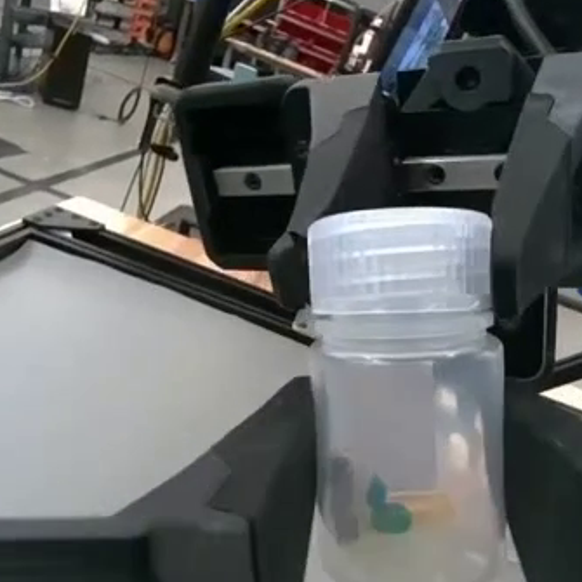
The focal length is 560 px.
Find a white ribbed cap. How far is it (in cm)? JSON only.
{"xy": [402, 257], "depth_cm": 8.5}
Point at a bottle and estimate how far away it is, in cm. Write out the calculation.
Location: (405, 351)
Opposite edges: (316, 410), (503, 404)
Apparent size = sqrt((503 - 316)^2 + (410 - 404)^2) = 187 px
Real size: about 3.1 cm
Distance = focal length * real size / apparent size = 560 * 3.1 / 187 = 9.3 cm
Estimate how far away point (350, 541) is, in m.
0.092
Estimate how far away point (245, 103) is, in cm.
17.0
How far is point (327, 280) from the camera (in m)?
0.093
